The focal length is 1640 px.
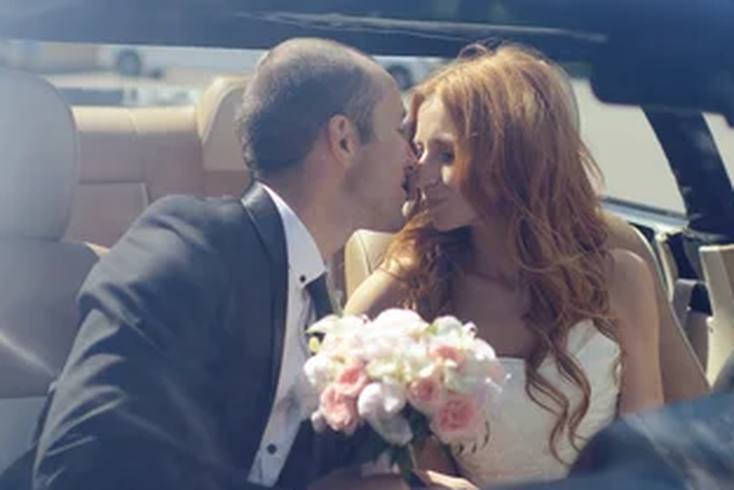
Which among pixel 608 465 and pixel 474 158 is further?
pixel 474 158

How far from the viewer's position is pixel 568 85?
7.66ft

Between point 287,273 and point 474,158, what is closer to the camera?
point 287,273

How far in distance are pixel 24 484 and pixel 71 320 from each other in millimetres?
252

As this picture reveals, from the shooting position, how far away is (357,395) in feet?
5.83

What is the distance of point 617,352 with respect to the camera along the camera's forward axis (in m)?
2.56

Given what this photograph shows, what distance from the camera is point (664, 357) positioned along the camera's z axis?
8.14 feet

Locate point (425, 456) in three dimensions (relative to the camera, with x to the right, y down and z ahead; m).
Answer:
(0.07, 0.24, 1.86)

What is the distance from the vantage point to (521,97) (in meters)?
2.31

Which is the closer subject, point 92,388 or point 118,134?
point 92,388

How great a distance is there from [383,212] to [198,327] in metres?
0.50

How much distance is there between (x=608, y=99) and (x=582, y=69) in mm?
231

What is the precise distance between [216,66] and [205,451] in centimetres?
67

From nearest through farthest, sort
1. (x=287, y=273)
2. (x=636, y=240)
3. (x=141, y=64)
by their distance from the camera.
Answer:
(x=287, y=273)
(x=141, y=64)
(x=636, y=240)

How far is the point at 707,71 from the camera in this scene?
2.24 m

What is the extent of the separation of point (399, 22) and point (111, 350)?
569 mm

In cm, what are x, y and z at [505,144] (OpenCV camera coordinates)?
(21, -15, 244)

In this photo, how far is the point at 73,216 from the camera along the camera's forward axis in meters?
2.02

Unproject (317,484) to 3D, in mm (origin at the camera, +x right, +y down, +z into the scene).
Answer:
(-48, 233, 1617)

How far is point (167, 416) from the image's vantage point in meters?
1.60

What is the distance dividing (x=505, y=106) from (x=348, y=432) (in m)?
0.73

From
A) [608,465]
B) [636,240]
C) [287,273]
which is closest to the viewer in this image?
[608,465]

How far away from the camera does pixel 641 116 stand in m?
2.80
